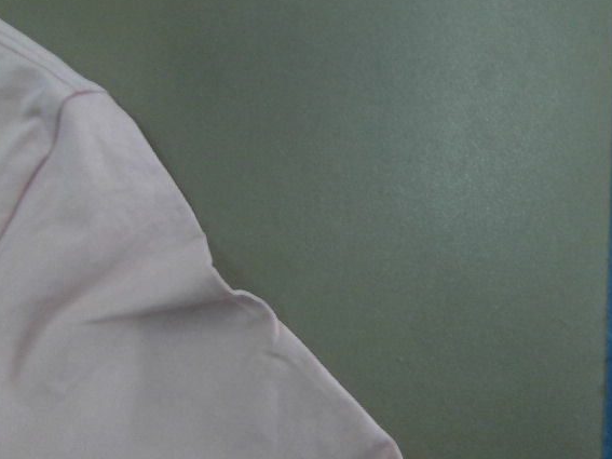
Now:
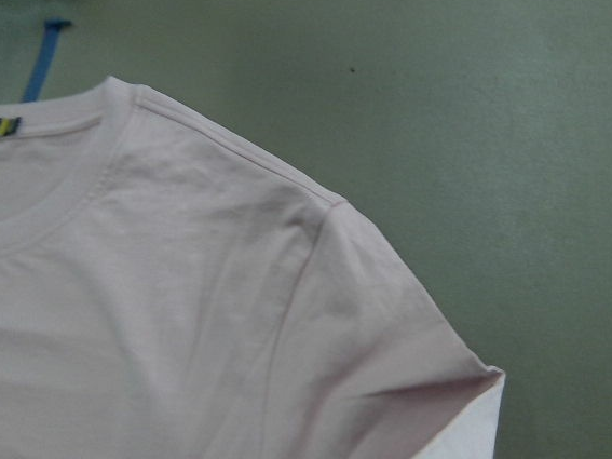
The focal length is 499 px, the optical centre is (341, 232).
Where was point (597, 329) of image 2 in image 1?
[377, 248]
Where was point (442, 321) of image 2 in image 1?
[198, 235]
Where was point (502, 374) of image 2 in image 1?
[257, 300]
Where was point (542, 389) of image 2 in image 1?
[305, 315]
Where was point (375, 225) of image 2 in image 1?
[135, 121]
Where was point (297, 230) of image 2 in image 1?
[36, 123]
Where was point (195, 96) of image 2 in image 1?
out of view
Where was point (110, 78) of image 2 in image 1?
out of view
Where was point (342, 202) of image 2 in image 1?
[95, 92]
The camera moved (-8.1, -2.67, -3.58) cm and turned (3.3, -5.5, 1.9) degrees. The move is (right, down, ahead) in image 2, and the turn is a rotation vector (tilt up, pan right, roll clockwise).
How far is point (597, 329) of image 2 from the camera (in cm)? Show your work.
Same point in image 1: (377, 248)
Lens distortion: small
With the camera's turn undone = (377, 248) rotated by (-3.3, 5.5, -1.9) degrees = (427, 275)
Parallax in x = 427 - 597 = -170 px
Pixels from centre = 427 - 341 = 86 px
Depth = (focal length × move right - pixels from centre × move ahead) / parallax = (499 × (-8.1) - 86 × (-3.58)) / (-170) = (-4041.9 - (-307.88)) / (-170) = -3734.02 / (-170) = 22.0 cm
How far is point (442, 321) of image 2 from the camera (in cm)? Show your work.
Same point in image 1: (198, 235)
Lens distortion: small
With the camera's turn undone = (198, 235) rotated by (-3.3, 5.5, -1.9) degrees = (249, 267)
Parallax in x = 249 - 442 = -193 px
Pixels from centre = 249 - 341 = -92 px
Depth = (focal length × move right - pixels from centre × move ahead) / parallax = (499 × (-8.1) - (-92) × (-3.58)) / (-193) = (-4041.9 - 329.36) / (-193) = -4371.26 / (-193) = 22.6 cm
